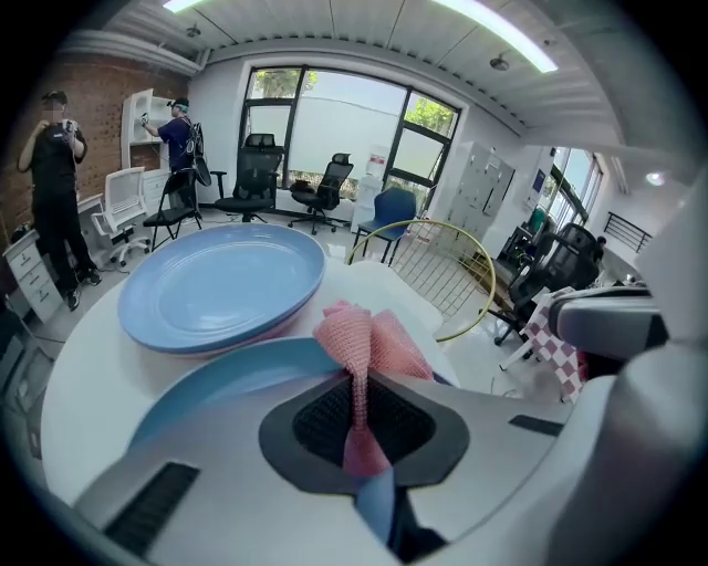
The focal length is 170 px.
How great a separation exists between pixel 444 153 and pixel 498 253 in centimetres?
198.2

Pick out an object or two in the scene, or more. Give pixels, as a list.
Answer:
- brick wall (100, 126)
- pink mesh cloth (375, 338)

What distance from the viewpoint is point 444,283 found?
73.60 inches

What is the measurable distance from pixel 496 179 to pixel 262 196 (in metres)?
3.146

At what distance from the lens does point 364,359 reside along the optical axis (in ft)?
0.294

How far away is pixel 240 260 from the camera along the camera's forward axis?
0.224 meters

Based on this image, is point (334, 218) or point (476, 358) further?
point (334, 218)

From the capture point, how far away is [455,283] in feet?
6.290

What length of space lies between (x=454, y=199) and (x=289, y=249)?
102.19 inches

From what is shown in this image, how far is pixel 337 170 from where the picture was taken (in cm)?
202.7

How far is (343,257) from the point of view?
173.7 cm

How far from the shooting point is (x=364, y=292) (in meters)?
0.251

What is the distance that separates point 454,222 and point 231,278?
2.761m

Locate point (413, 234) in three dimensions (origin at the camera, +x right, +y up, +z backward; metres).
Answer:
(0.847, 0.751, -2.371)

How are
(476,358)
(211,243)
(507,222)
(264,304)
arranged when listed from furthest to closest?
(507,222) > (476,358) > (211,243) > (264,304)

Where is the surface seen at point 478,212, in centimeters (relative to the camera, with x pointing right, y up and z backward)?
(184.9, 110.0, -209.1)

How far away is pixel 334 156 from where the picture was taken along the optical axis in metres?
2.005

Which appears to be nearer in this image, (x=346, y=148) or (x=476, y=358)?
(x=476, y=358)
